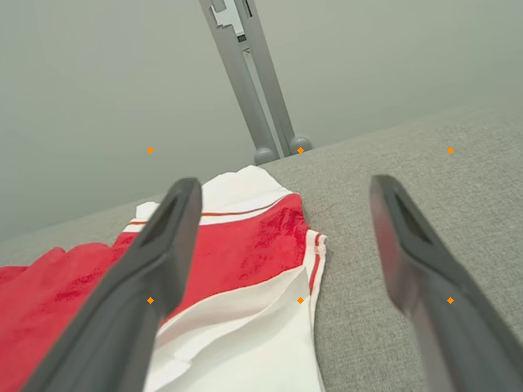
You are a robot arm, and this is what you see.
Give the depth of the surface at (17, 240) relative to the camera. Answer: 19.8 inches
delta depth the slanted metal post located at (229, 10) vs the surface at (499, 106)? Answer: 9.6 inches
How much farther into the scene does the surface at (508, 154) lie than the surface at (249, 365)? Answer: 4.1 inches
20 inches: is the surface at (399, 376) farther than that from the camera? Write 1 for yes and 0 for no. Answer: 0
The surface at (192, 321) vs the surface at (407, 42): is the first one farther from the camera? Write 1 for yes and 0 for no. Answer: 0
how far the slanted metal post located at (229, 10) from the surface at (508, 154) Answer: 19.1 inches
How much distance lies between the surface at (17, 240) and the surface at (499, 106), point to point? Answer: 21.6 inches
